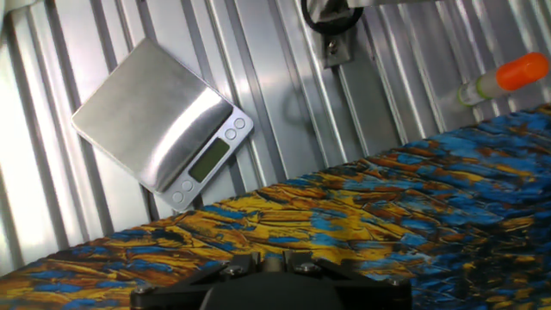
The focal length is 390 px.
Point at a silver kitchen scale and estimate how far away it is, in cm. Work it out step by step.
Pixel: (156, 119)
Edge pixels: (107, 79), (218, 168)
Apparent span = √((218 − 107)² + (168 − 79)²) = 142 px
Real span ≈ 12.1 cm
Distance = focal length × real span / apparent span = 390 × 12.1 / 142 = 33.2 cm
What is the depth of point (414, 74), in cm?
37.7
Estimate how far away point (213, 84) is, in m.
0.358
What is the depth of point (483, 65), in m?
0.384
